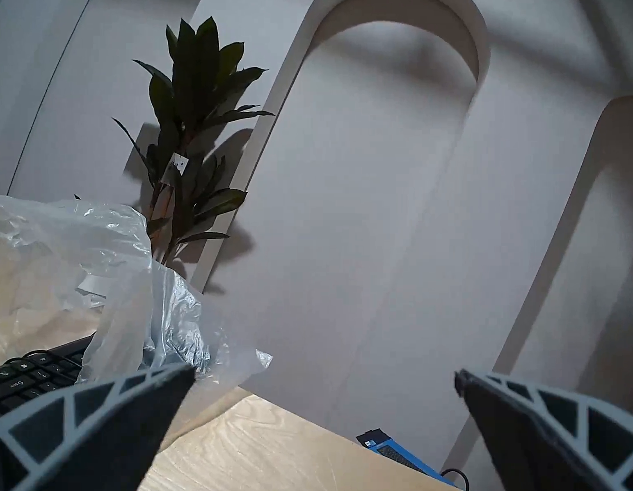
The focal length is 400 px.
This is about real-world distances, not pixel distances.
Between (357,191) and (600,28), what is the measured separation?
1260 millimetres

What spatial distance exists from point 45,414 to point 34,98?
2506 mm

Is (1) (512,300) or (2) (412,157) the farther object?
(2) (412,157)

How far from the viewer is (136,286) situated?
0.25 m

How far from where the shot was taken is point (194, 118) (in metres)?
1.52

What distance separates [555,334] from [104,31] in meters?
2.67

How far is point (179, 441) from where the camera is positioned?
1.236 feet

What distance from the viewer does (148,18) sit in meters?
1.93

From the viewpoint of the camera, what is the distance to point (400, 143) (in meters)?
1.77

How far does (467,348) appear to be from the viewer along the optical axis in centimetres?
154.6

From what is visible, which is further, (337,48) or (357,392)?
(337,48)

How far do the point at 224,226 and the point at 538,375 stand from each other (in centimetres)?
157.3

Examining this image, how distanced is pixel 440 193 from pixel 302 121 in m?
0.72

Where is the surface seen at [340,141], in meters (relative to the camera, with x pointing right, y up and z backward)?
(0.108, 0.473, -1.813)

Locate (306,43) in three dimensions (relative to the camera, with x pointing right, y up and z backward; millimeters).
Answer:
(-47, 919, -1784)

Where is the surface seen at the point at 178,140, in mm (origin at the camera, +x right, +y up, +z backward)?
(-532, 405, -1520)

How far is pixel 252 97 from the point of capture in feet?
5.49

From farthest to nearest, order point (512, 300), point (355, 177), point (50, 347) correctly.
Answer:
point (355, 177) → point (512, 300) → point (50, 347)

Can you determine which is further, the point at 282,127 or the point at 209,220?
the point at 282,127

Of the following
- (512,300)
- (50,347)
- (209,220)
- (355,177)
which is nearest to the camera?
(50,347)

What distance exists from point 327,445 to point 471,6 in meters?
1.81

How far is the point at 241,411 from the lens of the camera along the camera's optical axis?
18.90 inches

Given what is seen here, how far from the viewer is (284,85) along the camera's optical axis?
1762mm
